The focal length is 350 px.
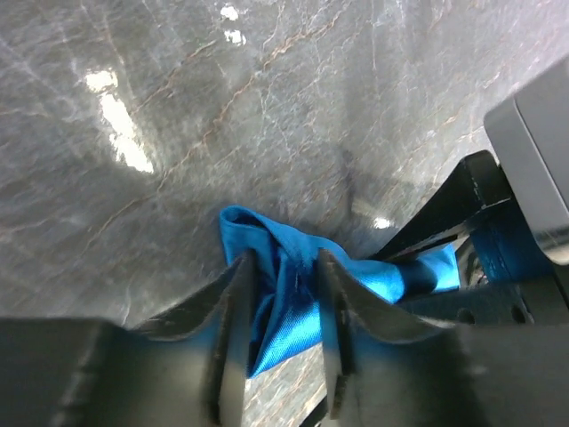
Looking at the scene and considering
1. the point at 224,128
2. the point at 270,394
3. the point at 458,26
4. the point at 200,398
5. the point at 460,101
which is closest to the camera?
the point at 200,398

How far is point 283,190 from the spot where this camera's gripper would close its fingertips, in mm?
33

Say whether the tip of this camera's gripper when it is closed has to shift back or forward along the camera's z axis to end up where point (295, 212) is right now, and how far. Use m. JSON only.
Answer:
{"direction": "forward", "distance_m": 0.025}

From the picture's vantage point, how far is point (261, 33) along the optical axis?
13.0cm

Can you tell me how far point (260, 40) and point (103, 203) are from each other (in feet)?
0.264

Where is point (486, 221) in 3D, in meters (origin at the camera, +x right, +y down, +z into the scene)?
(0.090, 0.003, 0.158)

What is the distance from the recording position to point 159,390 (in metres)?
0.045

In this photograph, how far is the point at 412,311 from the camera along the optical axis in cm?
18.0

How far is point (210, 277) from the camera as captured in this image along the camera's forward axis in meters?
0.149

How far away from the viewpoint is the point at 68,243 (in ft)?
0.345

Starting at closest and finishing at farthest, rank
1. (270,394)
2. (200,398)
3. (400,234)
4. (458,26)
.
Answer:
(200,398), (400,234), (270,394), (458,26)

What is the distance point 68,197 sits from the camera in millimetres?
101

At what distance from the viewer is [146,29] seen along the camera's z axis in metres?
0.102

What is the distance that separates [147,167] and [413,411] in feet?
0.344

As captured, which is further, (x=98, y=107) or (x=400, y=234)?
(x=400, y=234)

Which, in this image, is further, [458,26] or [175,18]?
[458,26]

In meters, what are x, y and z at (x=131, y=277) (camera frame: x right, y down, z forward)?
(-0.056, 0.022, 0.123)

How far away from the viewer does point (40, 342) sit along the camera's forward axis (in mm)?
33

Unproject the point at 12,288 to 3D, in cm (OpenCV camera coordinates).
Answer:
(-7.9, 2.1, 9.8)

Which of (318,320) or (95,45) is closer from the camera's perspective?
(95,45)

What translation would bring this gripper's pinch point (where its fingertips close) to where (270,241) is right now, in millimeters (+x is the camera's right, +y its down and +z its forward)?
(-6, -8, -14)

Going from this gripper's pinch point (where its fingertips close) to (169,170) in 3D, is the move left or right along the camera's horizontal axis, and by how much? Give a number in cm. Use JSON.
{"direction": "left", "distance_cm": 4.0}

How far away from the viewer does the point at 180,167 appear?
12.3 cm

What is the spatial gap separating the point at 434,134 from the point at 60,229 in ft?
0.801

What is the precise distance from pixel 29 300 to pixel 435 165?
0.878 feet

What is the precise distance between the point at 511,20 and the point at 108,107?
1.123ft

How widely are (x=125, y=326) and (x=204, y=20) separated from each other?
111mm
